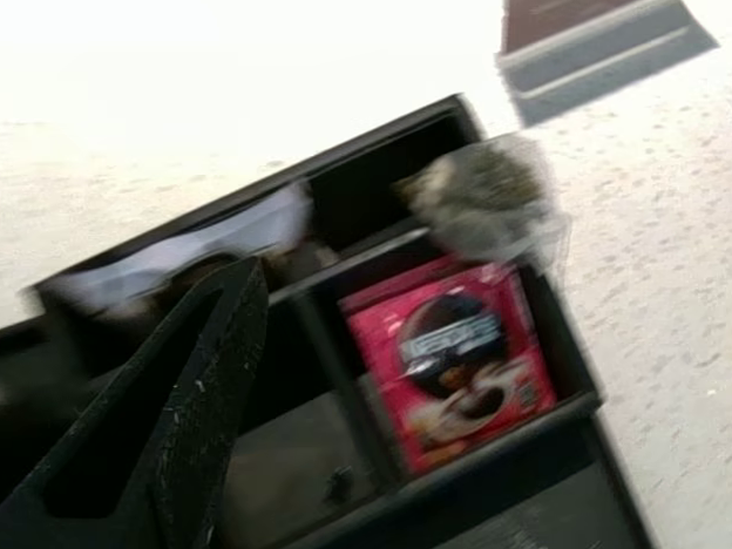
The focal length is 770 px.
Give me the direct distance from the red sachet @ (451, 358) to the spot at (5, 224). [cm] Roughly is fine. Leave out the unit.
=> 22
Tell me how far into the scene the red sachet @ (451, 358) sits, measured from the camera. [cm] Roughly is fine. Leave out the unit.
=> 29
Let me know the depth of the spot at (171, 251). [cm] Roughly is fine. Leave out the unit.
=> 26
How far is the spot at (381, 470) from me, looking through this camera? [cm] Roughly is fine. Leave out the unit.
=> 26
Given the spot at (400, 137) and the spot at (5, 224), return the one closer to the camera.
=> spot at (400, 137)
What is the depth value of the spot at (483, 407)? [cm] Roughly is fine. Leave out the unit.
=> 29
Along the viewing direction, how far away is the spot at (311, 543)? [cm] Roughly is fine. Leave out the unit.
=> 26
